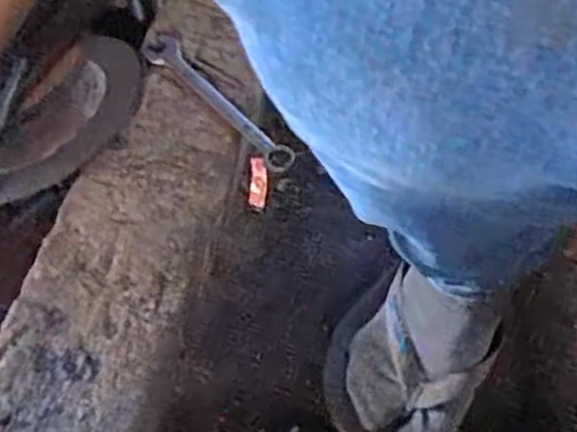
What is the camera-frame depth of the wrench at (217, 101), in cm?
64.8
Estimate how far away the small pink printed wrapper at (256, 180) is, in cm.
67.4
